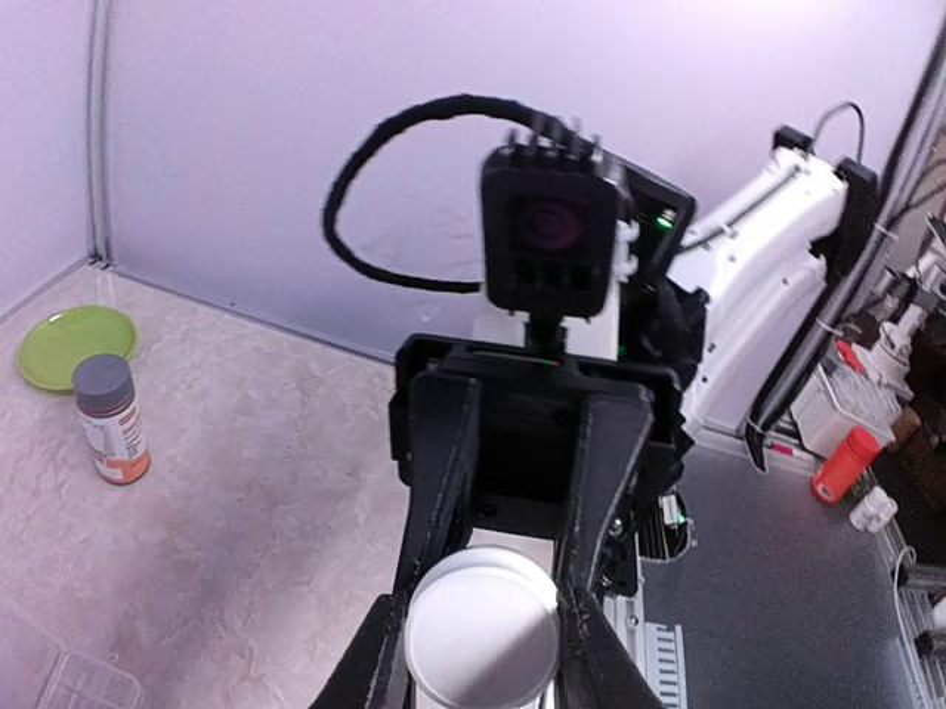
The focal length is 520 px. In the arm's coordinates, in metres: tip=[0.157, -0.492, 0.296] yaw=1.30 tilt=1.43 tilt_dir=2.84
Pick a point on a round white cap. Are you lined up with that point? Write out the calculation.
Round white cap: at (484, 634)
Spot straight below the gripper: (481, 613)
Gap right in the picture ≈ -0.002 m
Gap up in the picture ≈ -0.010 m
Picture right, in the arm's axes = (cos(yaw), sin(yaw)) = (cos(1.30), sin(1.30)) = (0.267, 0.964)
Picture up, in the arm's axes = (-sin(yaw), cos(yaw)) = (-0.964, 0.267)
Move = gap right × picture right + gap up × picture up = -0.002 × (0.267, 0.964) + (-0.010) × (-0.964, 0.267) = (0.009, -0.005) m
Target = tip + move = (0.157, -0.492) + (0.009, -0.005) = (0.166, -0.497) m
Length of the move = √(0.009² + (-0.005)²) = 0.010 m
Lined up (within 0.02 m)? 0.010 < 0.02, so yes
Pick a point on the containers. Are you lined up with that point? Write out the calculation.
Containers: at (87, 689)
Spot straight below the gripper: (481, 613)
Gap right in the picture ≈ -0.211 m
Gap up in the picture ≈ 0.018 m (as if seen from straight overhead; perspective puts the point's pixel below the landing spot)
Picture right, in the arm's axes = (cos(yaw), sin(yaw)) = (cos(1.30), sin(1.30)) = (0.267, 0.964)
Picture up, in the arm's axes = (-sin(yaw), cos(yaw)) = (-0.964, 0.267)
Move = gap right × picture right + gap up × picture up = -0.211 × (0.267, 0.964) + 0.018 × (-0.964, 0.267) = (-0.074, -0.199) m
Target = tip + move = (0.157, -0.492) + (-0.074, -0.199) = (0.083, -0.691) m
Length of the move = √((-0.074)² + (-0.199)²) = 0.212 m
Lined up (within 0.02 m)? 0.212 ≥ 0.02, so no
